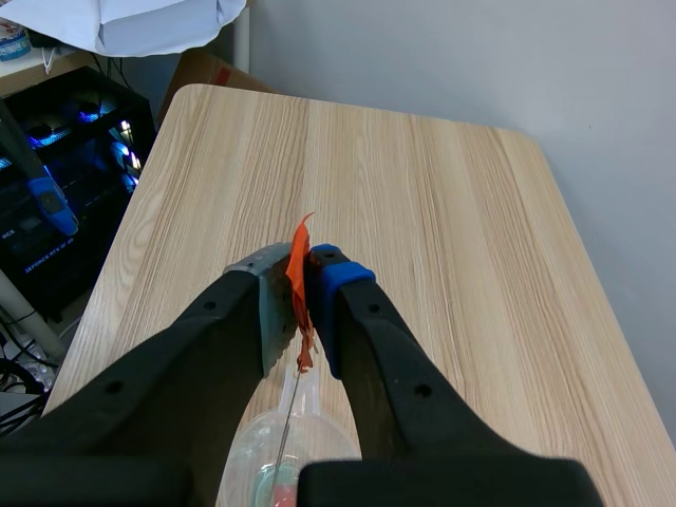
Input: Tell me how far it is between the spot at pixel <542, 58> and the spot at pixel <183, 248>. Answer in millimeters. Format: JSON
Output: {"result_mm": 591}
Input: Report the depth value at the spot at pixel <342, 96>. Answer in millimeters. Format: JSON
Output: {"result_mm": 905}
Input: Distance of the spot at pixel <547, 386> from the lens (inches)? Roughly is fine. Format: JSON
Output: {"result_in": 17}
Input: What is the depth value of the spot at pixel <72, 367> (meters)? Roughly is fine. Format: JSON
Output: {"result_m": 0.37}
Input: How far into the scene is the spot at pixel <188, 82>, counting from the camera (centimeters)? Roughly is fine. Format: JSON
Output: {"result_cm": 97}
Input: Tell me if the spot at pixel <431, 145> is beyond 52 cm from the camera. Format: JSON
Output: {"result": true}
